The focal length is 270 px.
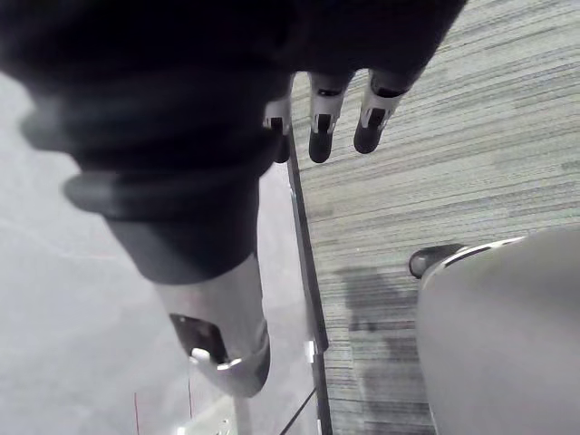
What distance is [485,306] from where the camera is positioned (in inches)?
5.48

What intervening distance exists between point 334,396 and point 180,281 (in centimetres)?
62.6

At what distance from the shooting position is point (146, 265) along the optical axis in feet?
0.216

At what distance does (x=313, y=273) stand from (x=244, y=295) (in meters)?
0.549

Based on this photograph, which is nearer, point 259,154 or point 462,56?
point 259,154

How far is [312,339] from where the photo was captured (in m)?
0.574

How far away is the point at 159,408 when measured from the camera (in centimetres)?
22.7

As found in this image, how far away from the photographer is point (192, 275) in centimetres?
6.7

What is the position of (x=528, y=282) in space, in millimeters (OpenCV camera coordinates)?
(121, 27, 134)

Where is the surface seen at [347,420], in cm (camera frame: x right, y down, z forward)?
(13.5, 39.4, 56.1)

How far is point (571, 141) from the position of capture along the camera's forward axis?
1.559ft

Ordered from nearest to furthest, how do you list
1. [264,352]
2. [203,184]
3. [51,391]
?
[203,184]
[264,352]
[51,391]

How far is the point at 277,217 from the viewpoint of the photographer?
51.4cm

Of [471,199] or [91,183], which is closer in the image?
[91,183]

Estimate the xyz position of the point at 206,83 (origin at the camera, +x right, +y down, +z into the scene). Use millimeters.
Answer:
(-12, -23, 44)

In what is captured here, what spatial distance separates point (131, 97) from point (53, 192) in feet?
0.606

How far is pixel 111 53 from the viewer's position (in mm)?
37

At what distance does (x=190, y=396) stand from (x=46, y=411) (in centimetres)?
12.6

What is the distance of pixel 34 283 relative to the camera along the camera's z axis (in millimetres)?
161

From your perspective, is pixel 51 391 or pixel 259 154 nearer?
pixel 259 154

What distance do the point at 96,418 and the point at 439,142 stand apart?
64.9 centimetres

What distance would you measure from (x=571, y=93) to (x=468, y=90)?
16.7 cm

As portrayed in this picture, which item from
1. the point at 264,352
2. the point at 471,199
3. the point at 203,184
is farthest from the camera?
the point at 471,199
